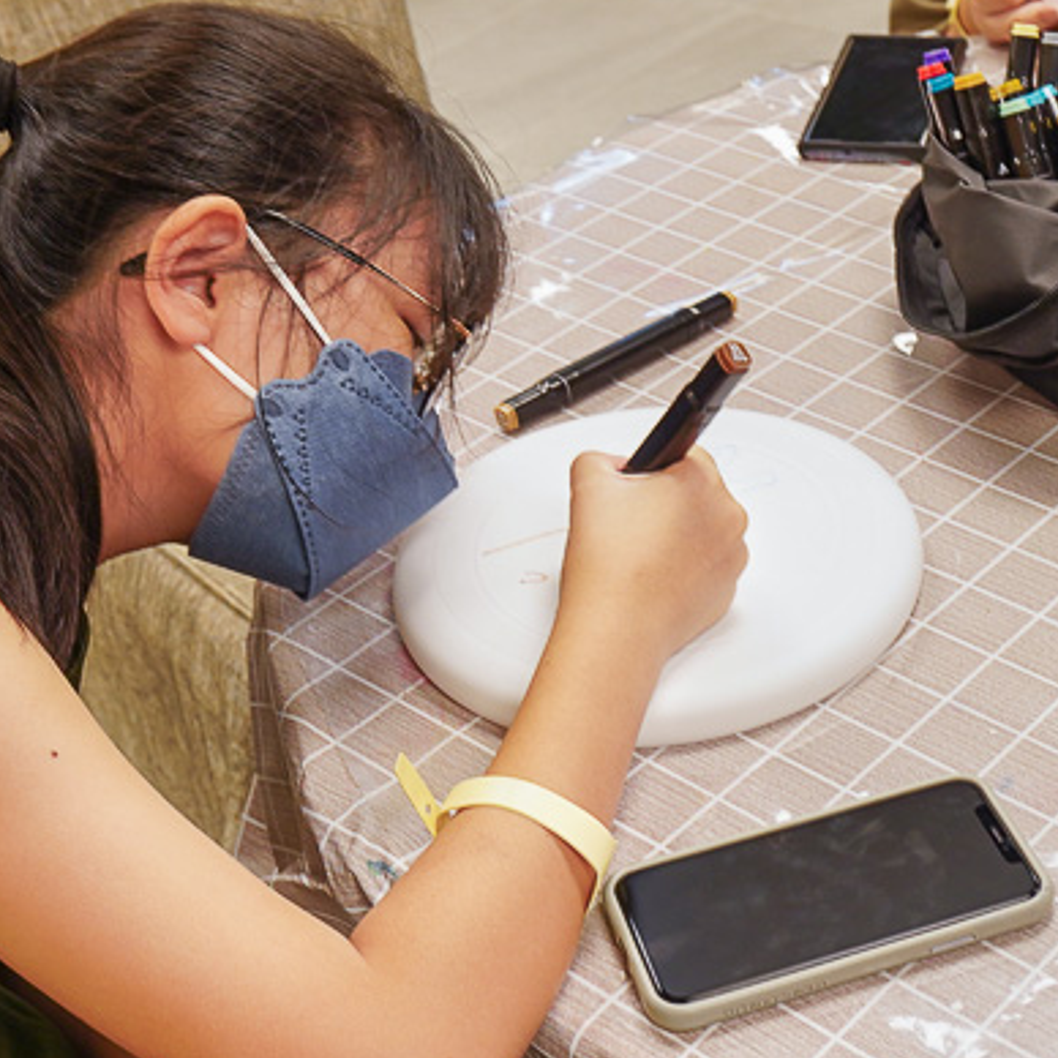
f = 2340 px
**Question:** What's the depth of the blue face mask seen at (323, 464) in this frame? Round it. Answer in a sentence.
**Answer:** Seen from the camera, the blue face mask seen at (323, 464) lies at a depth of 38 inches.

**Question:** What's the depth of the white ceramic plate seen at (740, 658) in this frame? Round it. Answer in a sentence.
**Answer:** Seen from the camera, the white ceramic plate seen at (740, 658) lies at a depth of 36 inches.

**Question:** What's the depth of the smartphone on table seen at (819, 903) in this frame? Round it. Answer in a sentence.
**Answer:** Seen from the camera, the smartphone on table seen at (819, 903) lies at a depth of 33 inches.

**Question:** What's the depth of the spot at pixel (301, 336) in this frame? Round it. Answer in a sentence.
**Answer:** Seen from the camera, the spot at pixel (301, 336) lies at a depth of 38 inches.

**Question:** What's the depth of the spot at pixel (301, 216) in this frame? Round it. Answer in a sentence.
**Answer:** Seen from the camera, the spot at pixel (301, 216) lies at a depth of 39 inches.

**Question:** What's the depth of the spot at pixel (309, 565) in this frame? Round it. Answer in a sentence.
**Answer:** Seen from the camera, the spot at pixel (309, 565) lies at a depth of 38 inches.

